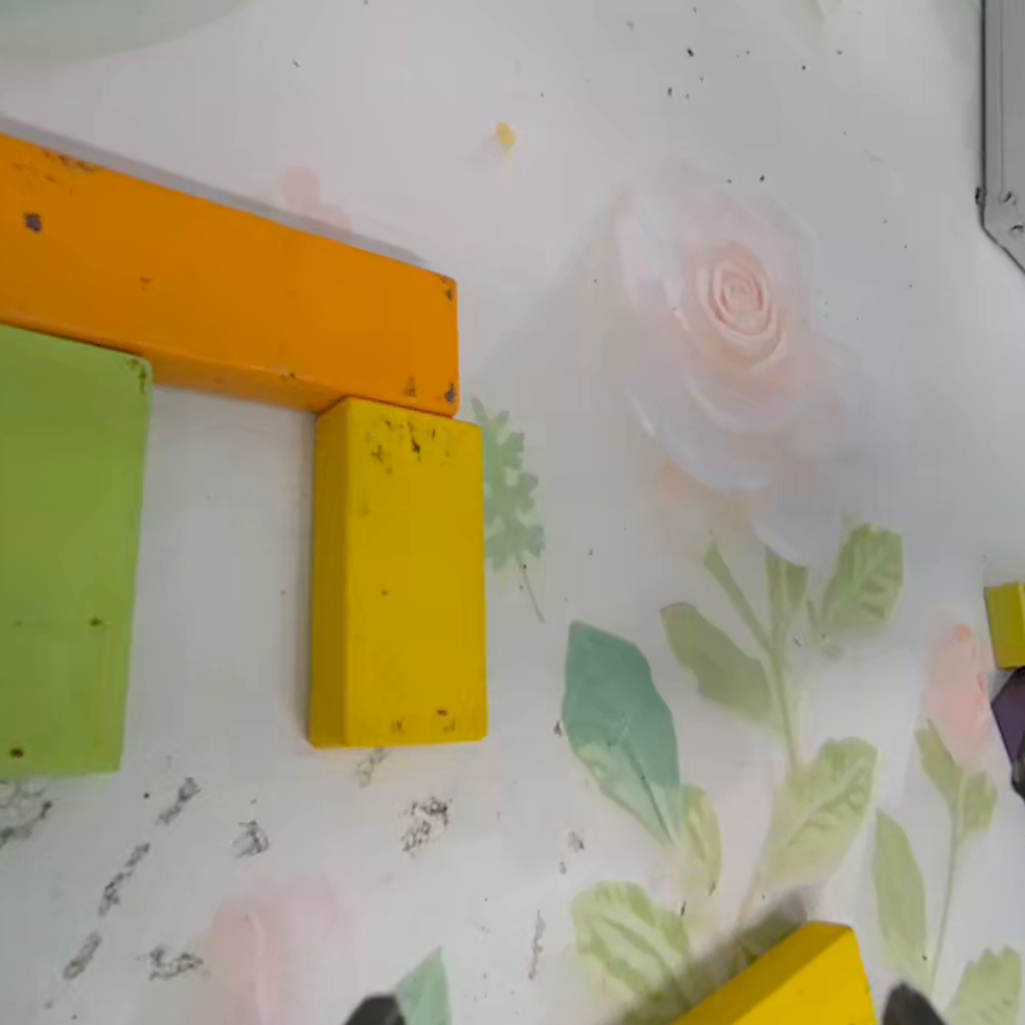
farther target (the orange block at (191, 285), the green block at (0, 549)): The orange block
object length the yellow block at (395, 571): 5.9cm
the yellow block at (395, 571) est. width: 3.2cm
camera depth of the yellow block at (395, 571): 17.4cm
